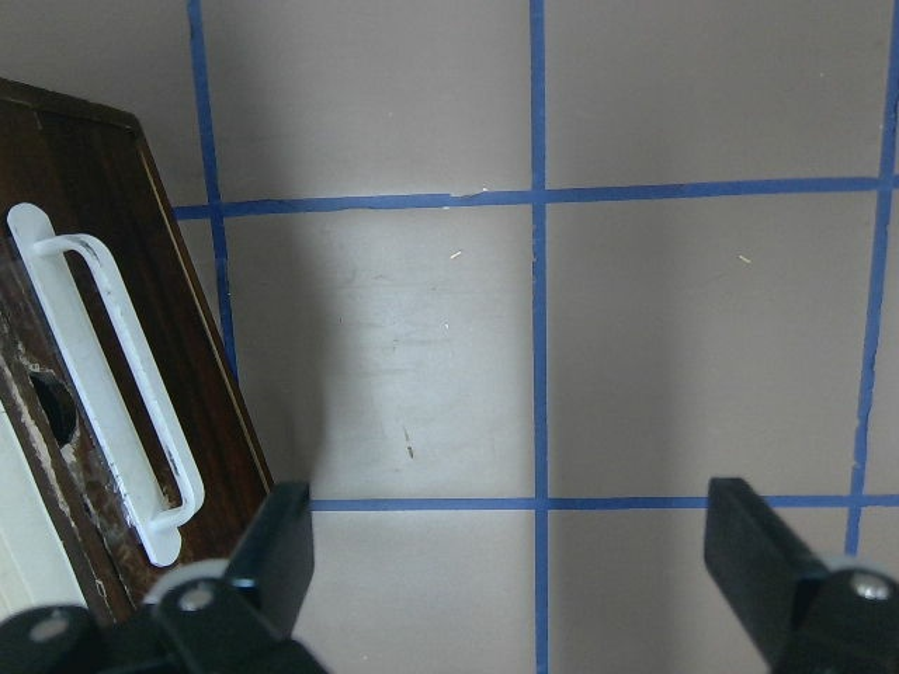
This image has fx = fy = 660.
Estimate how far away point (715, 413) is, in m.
0.487
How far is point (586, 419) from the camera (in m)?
0.492
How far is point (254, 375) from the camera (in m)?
0.495
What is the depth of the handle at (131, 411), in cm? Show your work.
Real size ≈ 15.9 cm
Opposite edges: (58, 236), (178, 525)
Size in pixels = √((178 - 58)² + (525 - 236)²) = 313 px
Depth = focal length × real size / size in pixels = 660 × 15.9 / 313 = 33.5 cm
